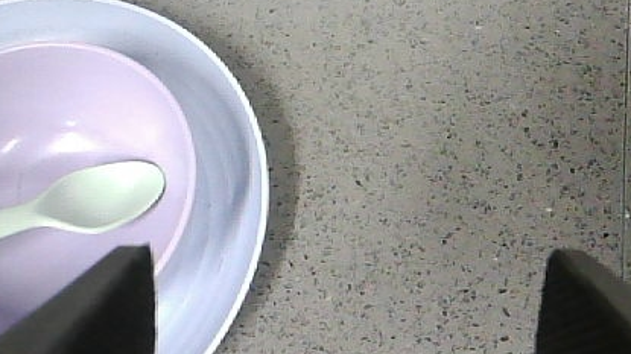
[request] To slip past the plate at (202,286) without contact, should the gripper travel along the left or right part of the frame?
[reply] Right
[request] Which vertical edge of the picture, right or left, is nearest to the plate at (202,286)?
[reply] Left
